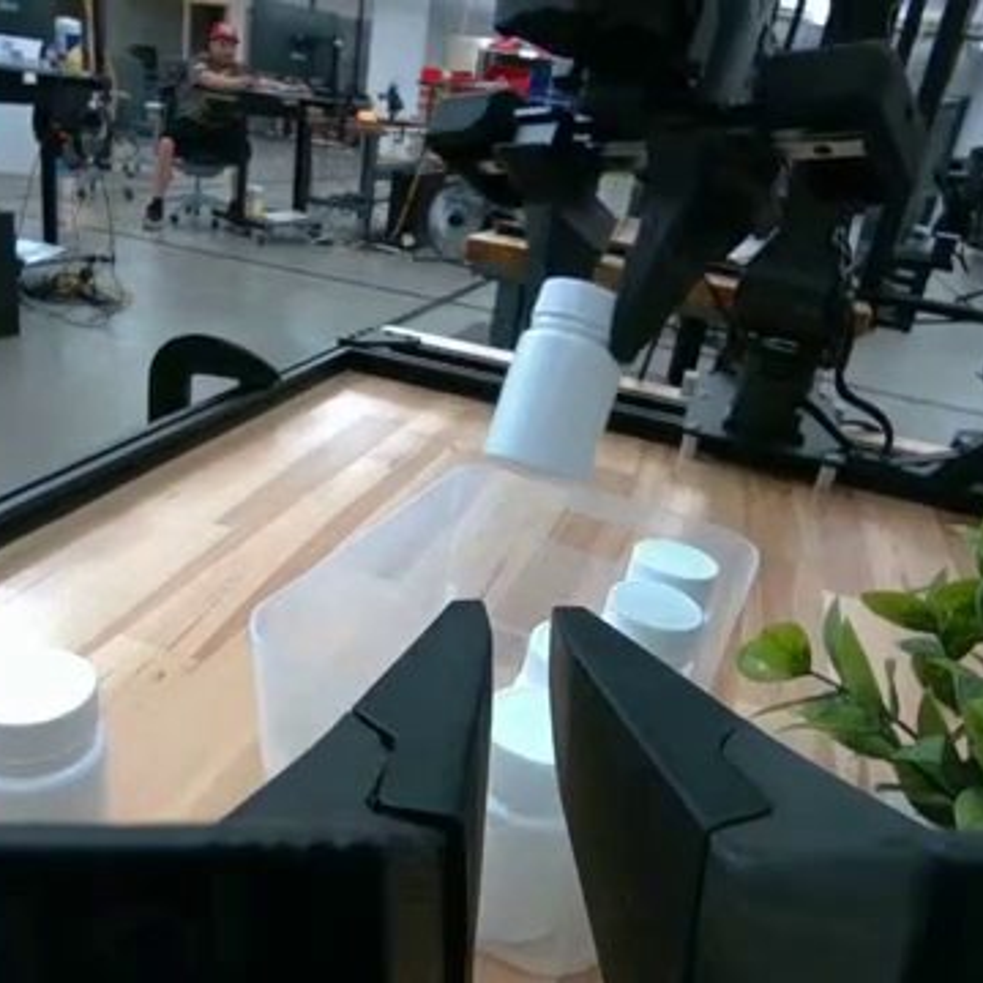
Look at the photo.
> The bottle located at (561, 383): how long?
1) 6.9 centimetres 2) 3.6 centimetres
1)
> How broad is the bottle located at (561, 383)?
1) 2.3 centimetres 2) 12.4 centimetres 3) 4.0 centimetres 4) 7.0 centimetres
3)
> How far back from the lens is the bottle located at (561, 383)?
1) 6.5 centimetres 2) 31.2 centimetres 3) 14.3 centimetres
2)
